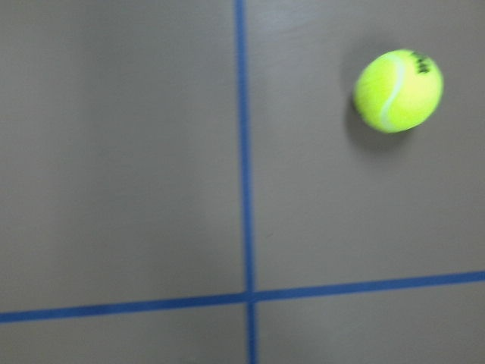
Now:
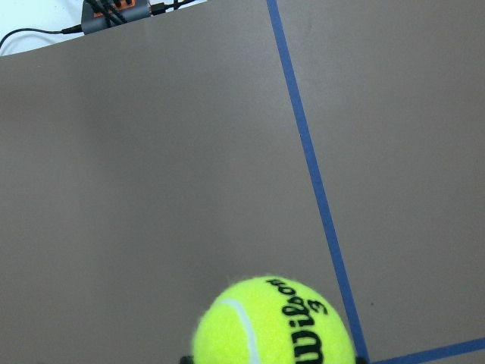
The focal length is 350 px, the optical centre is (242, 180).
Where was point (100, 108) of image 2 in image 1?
out of view
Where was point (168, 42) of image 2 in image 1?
out of view
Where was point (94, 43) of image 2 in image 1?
out of view
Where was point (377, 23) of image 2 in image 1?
out of view
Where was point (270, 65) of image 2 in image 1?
out of view
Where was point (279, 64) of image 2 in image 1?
out of view
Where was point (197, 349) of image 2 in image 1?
moved
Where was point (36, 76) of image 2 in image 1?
out of view
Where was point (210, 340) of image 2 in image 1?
moved
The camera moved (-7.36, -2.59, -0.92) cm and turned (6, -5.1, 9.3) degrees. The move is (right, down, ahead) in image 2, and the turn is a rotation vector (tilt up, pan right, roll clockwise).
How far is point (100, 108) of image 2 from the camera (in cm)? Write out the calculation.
In image 1: out of view, so can't triangulate
Depth: about 37.9 cm
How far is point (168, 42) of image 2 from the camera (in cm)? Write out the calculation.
In image 1: out of view, so can't triangulate
Depth: about 38.1 cm
